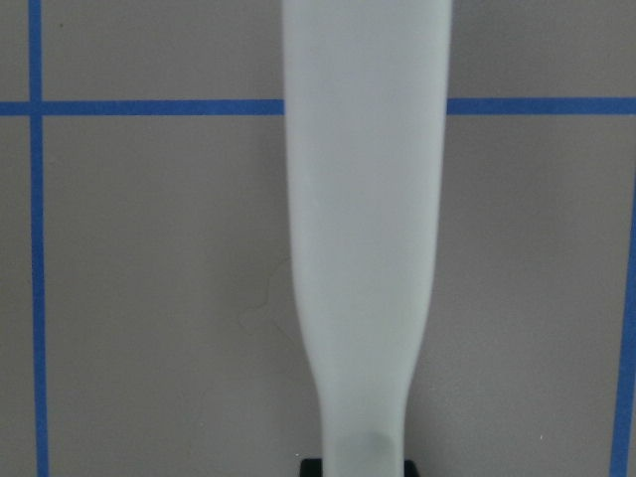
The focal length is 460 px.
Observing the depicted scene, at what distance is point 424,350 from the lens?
300 mm

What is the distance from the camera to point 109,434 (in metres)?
0.340

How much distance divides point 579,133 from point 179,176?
25.6 cm

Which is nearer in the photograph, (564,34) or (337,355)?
(337,355)

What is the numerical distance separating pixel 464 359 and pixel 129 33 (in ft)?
1.019

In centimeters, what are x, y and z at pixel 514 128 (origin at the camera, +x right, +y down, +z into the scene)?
(11.9, -6.6, 28.0)

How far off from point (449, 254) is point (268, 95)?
0.156m

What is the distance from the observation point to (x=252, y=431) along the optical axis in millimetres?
324

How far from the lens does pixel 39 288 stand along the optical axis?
33.8cm

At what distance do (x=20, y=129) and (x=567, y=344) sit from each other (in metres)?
0.399

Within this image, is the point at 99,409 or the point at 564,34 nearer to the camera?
the point at 564,34

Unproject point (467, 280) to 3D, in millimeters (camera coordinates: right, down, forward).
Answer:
(94, 28, 292)

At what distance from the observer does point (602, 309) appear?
0.281 m

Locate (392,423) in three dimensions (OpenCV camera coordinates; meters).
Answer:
(0.023, 0.059, 0.144)

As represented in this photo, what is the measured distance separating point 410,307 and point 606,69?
0.219 m

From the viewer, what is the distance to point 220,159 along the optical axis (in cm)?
31.0

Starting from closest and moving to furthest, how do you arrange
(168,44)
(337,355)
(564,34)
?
(337,355)
(564,34)
(168,44)

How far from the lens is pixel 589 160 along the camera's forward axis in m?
0.275

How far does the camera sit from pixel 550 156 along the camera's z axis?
27.8 cm

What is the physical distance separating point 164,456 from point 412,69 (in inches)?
12.51

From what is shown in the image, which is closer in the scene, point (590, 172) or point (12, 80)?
point (590, 172)

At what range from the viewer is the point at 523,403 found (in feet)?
0.962

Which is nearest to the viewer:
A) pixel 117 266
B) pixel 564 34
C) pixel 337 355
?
pixel 337 355
